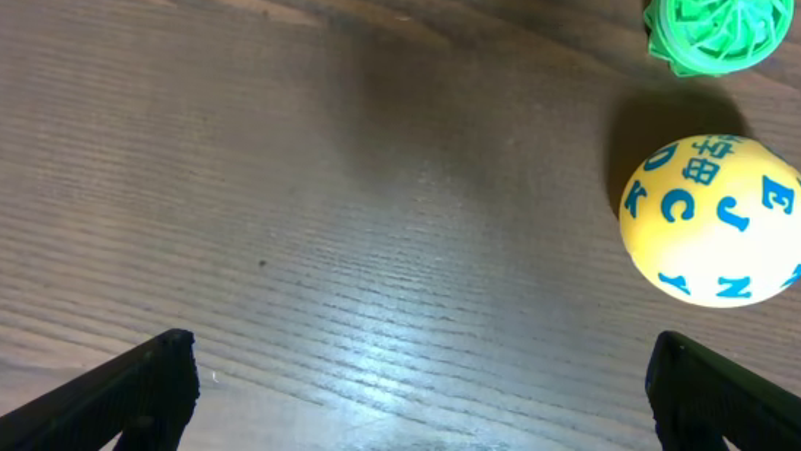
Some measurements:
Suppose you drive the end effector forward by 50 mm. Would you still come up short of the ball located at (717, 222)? Yep.
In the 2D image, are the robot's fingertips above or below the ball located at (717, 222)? The robot's fingertips appear below the ball located at (717, 222) in the 2D image.
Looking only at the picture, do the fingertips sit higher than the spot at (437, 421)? Yep.
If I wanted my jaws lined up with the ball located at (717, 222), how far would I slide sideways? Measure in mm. Approximately 102 mm to the right.
